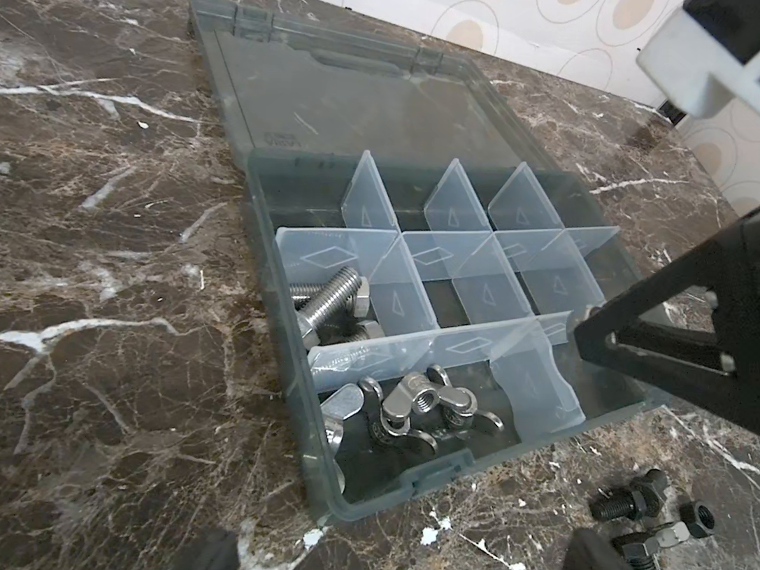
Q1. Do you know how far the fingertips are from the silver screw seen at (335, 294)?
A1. 18.4 centimetres

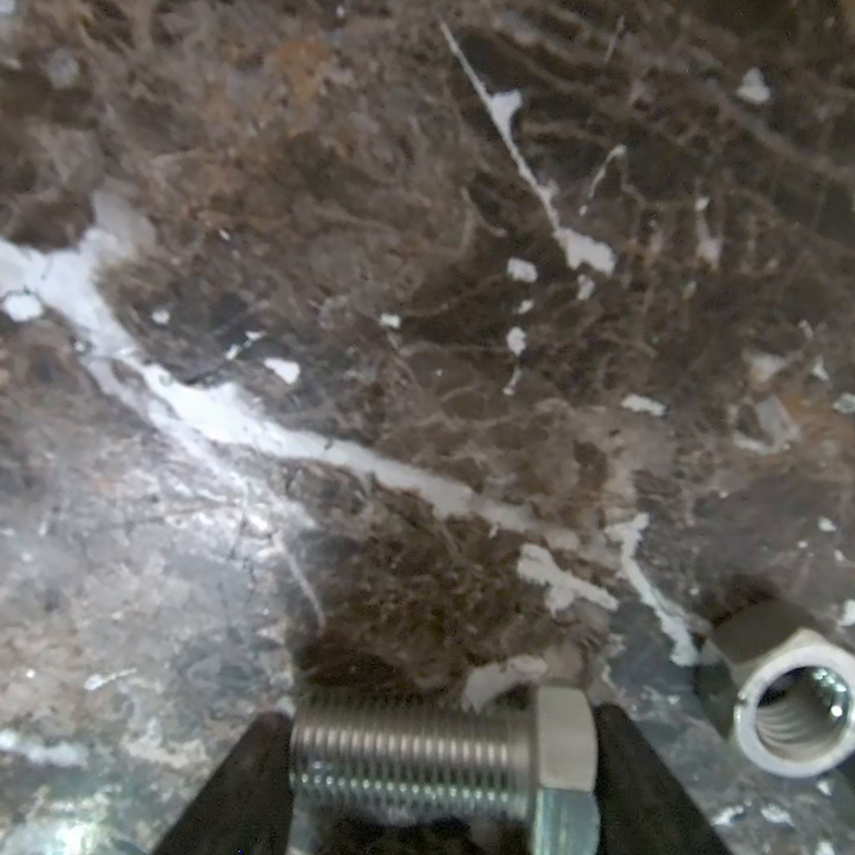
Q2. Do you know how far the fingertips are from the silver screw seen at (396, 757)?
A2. 1.0 centimetres

